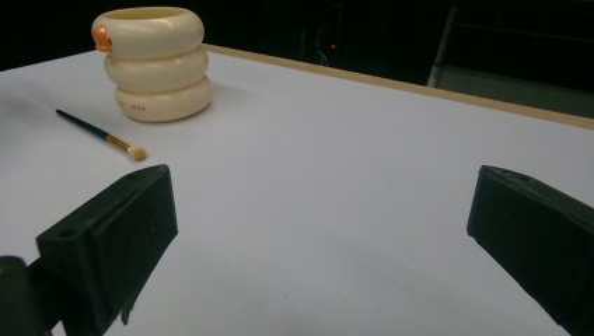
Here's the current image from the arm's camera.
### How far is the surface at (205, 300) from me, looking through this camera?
159 mm

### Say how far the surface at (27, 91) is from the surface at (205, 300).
397 mm

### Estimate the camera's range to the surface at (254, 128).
313 mm

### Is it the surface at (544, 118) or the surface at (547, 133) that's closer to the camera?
the surface at (547, 133)

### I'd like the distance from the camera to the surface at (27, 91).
377 mm

